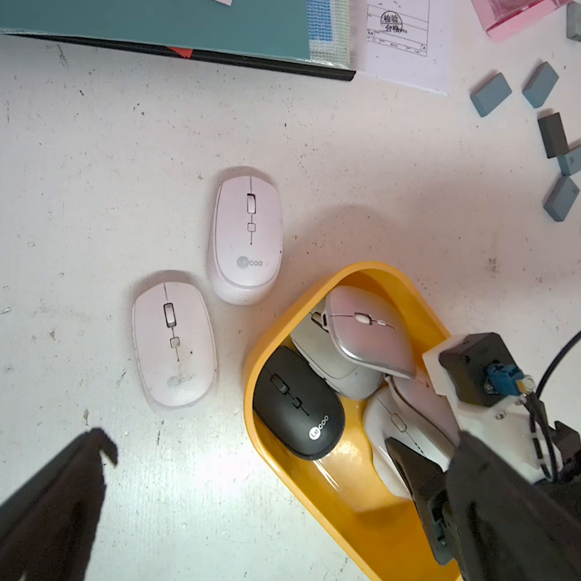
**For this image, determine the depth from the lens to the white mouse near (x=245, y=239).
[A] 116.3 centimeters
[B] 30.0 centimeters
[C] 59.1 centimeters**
[B] 30.0 centimeters

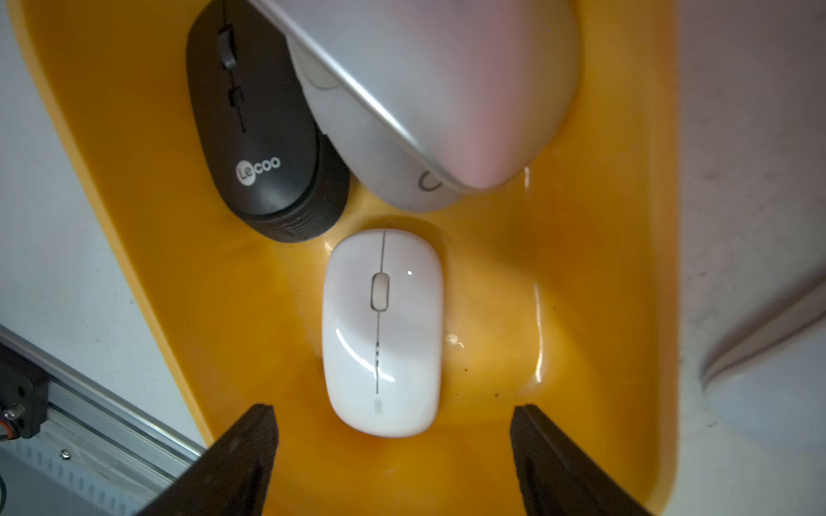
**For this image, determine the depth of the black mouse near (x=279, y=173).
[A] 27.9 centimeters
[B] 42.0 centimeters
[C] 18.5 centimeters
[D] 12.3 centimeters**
[D] 12.3 centimeters

